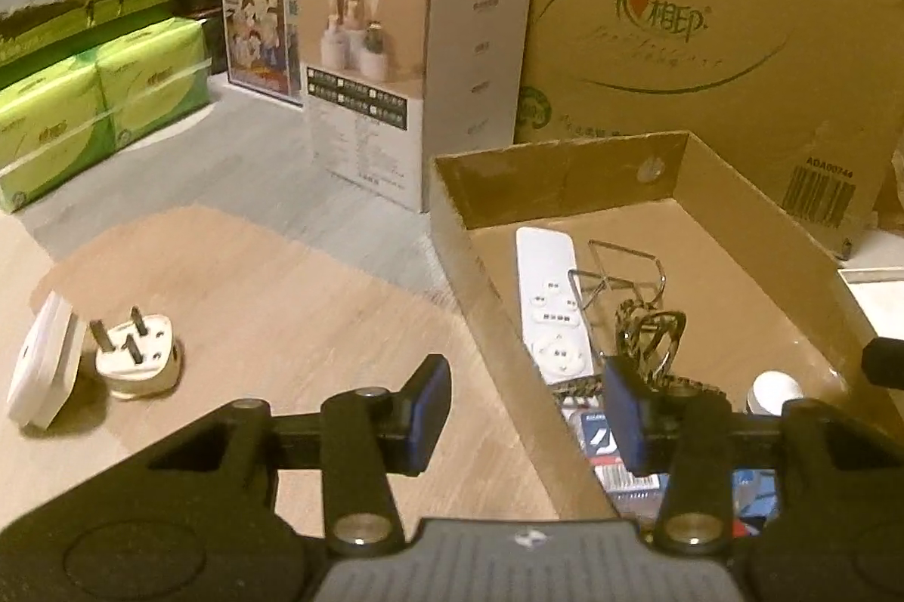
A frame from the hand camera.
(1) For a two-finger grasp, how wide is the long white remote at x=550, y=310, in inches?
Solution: 1.3 inches
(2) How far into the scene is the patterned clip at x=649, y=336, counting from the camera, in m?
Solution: Its depth is about 0.298 metres.
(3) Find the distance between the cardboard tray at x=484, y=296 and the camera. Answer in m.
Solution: 0.277 metres or so.
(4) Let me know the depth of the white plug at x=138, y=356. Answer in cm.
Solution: Somewhere near 24.3 centimetres.
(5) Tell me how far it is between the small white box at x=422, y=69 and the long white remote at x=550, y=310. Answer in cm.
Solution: Just about 17.3 centimetres.
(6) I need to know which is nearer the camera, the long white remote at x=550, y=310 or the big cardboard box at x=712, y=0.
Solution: The closer one is the long white remote.
